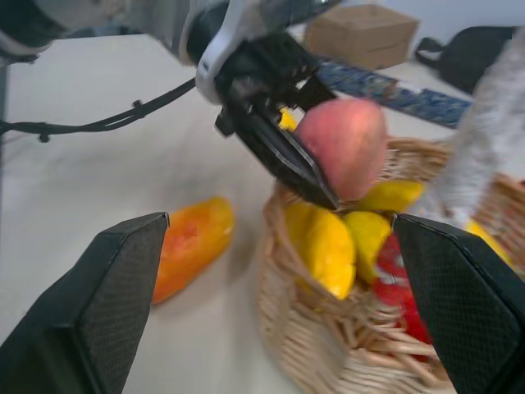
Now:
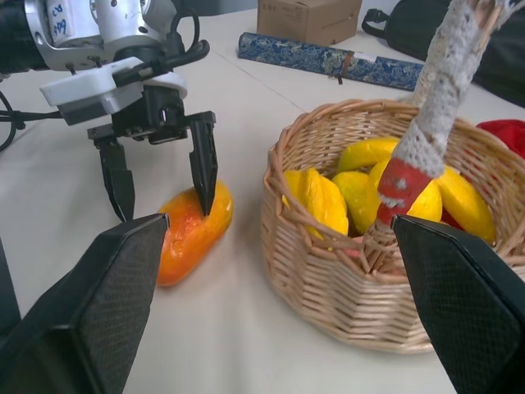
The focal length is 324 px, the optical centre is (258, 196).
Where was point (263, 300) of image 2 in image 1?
[244, 341]
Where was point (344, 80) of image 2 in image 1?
[383, 108]
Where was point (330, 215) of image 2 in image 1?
[333, 262]
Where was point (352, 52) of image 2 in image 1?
[397, 81]
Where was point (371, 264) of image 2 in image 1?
[358, 339]
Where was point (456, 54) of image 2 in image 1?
[493, 112]
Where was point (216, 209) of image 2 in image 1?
[213, 231]
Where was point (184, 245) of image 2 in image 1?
[170, 267]
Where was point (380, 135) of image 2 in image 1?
[407, 176]
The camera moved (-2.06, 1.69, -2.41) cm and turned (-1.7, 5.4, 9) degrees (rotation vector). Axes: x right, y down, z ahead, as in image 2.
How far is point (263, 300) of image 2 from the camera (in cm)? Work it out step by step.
Match in image 1: (244, 341)
Lens distortion: small
Without the rotation = (244, 341) rotated by (1.7, -5.4, -9) degrees = (236, 333)
Parallax in y = 333 - 300 = 33 px
Pixels from centre = 333 - 196 = 137 px
Depth = (focal length * move down - pixels from centre * move ahead) / parallax = (324 * 1.69 - 137 * (-2.41)) / 33 = (547.56 - (-330.17)) / 33 = 877.73 / 33 = 26.6 cm
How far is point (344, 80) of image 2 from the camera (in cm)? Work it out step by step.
Match in image 1: (383, 108)
Lens distortion: small
Without the rotation = (383, 108) rotated by (1.7, -5.4, -9) degrees = (335, 85)
Parallax in x = 335 - 344 = -9 px, too small to triangulate
Depth by eye: about 57.2 cm
